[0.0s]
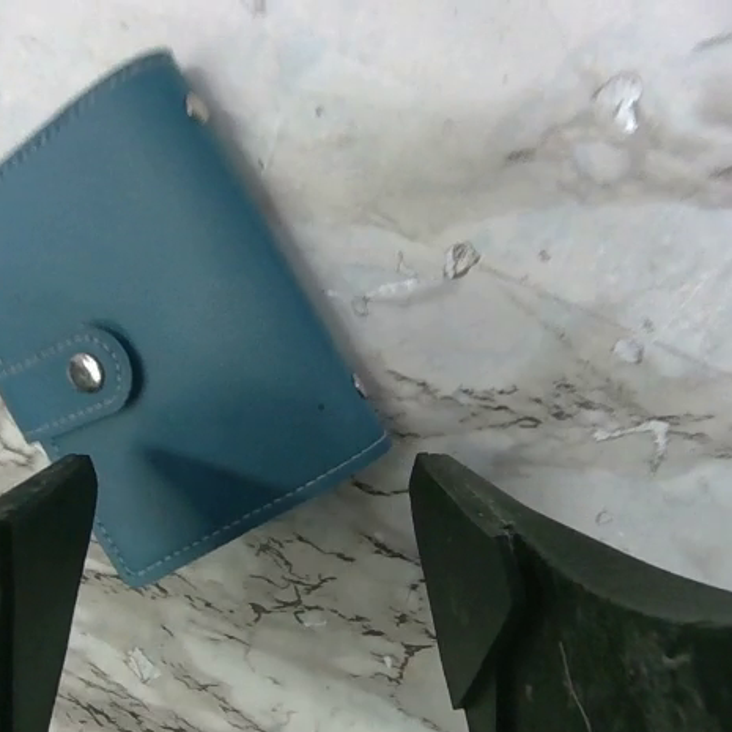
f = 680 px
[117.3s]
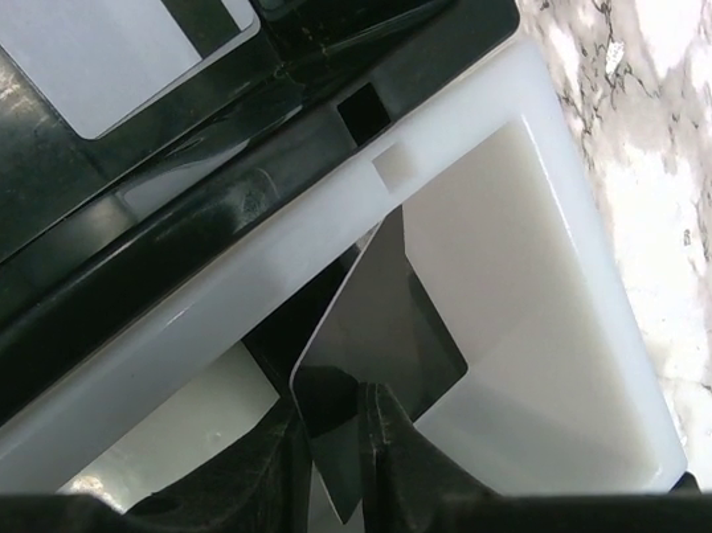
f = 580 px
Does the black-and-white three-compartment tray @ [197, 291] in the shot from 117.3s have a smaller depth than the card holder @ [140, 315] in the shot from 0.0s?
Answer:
yes
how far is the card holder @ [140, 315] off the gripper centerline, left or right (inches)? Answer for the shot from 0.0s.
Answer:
left 1.0 inches
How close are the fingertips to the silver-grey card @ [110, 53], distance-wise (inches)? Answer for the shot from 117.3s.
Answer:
approx. 3.9 inches
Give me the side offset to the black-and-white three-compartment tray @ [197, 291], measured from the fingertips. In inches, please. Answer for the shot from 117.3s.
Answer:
left 0.7 inches
